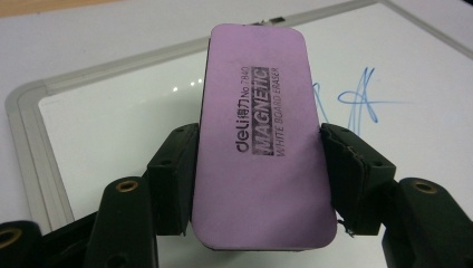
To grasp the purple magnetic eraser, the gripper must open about 4.7 cm.
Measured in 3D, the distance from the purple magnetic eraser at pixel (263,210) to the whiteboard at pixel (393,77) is 24.0 cm.
